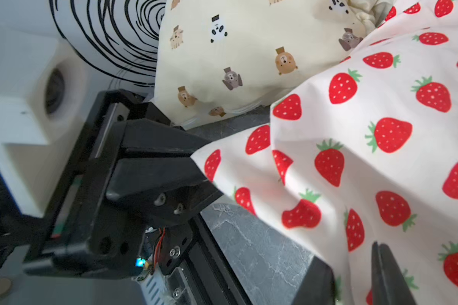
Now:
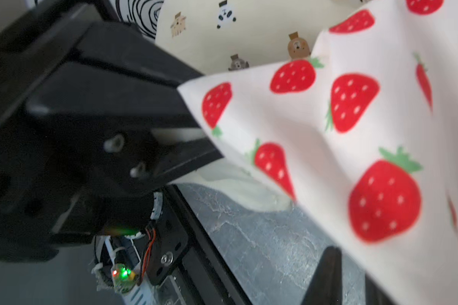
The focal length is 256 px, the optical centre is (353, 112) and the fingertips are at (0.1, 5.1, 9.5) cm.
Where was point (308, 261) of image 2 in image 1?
[297, 260]
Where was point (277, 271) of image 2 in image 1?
[269, 268]
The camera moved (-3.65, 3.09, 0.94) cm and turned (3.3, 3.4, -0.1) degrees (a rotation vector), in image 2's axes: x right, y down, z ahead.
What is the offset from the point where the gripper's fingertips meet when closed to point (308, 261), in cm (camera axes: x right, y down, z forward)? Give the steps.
Same point in image 1: (297, 260)
Lens distortion: small
With the camera's turn undone = (297, 260) rotated by (-3.3, -3.4, 0.1) degrees = (278, 283)
Disparity in x = 278 − 308 = -30 px
Pixels from centre = 278 − 353 = -75 px
Depth = (focal length × move right − pixels from centre × move ahead) ÷ disparity = (256 × (-3.65) − (-75) × 0.94) ÷ (-30) = (-934.4 − (-70.5)) ÷ (-30) = -863.9 ÷ (-30) = 28.8 cm
Right of the camera ≈ -5.0 cm
Down from the camera ≈ 15.7 cm
From the fingertips = (right, down, depth) − fingertips = (-5.0, 15.7, 28.8) − (0.1, 5.1, 9.5) = (-5.1, 10.6, 19.3) cm
Would closing now pinch that exact spot? no
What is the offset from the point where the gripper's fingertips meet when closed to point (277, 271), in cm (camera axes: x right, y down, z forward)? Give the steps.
Same point in image 1: (269, 268)
Lens distortion: small
With the camera's turn undone = (269, 268) rotated by (-3.3, -3.4, 0.1) degrees = (248, 293)
Disparity in x = 248 − 277 = -29 px
Pixels from centre = 248 − 353 = -105 px
Depth = (focal length × move right − pixels from centre × move ahead) ÷ disparity = (256 × (-3.65) − (-105) × 0.94) ÷ (-29) = (-934.4 − (-98.7)) ÷ (-29) = -835.7 ÷ (-29) = 28.8 cm
Right of the camera ≈ -8.6 cm
Down from the camera ≈ 16.8 cm
From the fingertips = (right, down, depth) − fingertips = (-8.6, 16.8, 28.8) − (0.1, 5.1, 9.5) = (-8.7, 11.7, 19.3) cm
Would closing now pinch that exact spot? no
